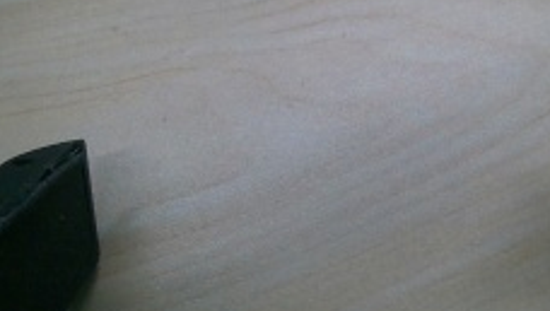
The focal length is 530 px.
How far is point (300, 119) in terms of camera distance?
0.355 feet

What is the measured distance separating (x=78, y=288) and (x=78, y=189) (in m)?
0.019

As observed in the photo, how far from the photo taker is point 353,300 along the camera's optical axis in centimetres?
9.3

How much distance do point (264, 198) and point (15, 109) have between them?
0.187 ft

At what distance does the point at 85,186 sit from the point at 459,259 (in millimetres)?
66

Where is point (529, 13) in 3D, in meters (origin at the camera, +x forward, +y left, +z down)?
(0.117, -0.059, -0.033)

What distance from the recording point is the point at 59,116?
0.366 ft

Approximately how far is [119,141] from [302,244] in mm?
43

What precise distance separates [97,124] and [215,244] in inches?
1.45

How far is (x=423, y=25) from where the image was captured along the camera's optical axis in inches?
4.59

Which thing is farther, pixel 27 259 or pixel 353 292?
pixel 353 292

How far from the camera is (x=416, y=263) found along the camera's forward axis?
3.72 inches

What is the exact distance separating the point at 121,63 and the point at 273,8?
0.037 m

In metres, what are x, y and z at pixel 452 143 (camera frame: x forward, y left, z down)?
(0.104, -0.036, -0.002)

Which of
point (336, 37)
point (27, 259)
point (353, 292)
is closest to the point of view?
point (27, 259)

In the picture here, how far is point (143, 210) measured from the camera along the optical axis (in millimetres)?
102

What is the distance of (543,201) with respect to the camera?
9.8cm

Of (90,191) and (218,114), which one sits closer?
(90,191)

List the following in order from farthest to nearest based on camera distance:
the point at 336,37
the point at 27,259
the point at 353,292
the point at 336,37, the point at 353,292, the point at 27,259

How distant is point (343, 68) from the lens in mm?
113

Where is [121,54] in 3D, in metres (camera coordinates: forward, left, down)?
(0.117, 0.034, -0.023)

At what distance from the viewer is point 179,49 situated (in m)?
0.117

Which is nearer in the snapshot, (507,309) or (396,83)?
(507,309)
